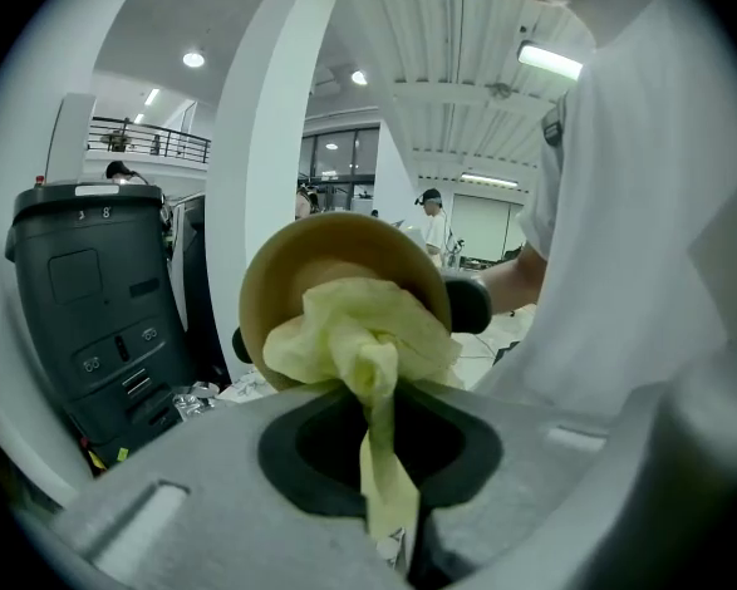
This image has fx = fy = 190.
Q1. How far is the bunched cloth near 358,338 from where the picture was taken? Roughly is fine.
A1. Approx. 9 cm

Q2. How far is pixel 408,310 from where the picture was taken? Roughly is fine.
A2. Approx. 10 cm

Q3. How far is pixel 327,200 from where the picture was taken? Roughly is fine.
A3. Approx. 544 cm

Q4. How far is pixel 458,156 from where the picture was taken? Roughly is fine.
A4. Approx. 290 cm

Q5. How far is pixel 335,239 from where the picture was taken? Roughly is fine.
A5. Approx. 9 cm

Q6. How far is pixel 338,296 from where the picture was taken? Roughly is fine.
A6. Approx. 9 cm

